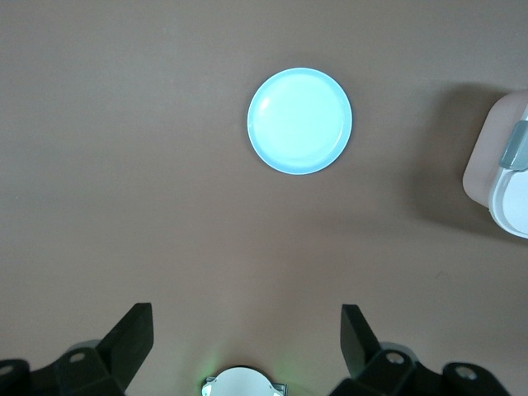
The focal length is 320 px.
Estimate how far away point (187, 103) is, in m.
0.594
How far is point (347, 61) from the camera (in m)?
0.557
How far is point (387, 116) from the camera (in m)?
0.574
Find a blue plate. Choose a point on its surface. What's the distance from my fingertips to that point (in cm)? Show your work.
Where the fingertips would meet: pixel (246, 322), depth ≈ 16.4 cm
Blue plate: pixel (299, 115), depth ≈ 57.8 cm
Forward = object depth - fingertip depth = 57.8 - 16.4 = 41.4 cm
Right of the fingertips ≈ 7.1 cm
Down from the fingertips ≈ -21.7 cm
Total distance = sqrt(forward^2 + right^2 + down^2) = sqrt(41.4^2 + 7.1^2 + (-21.7)^2) = 47.3 cm
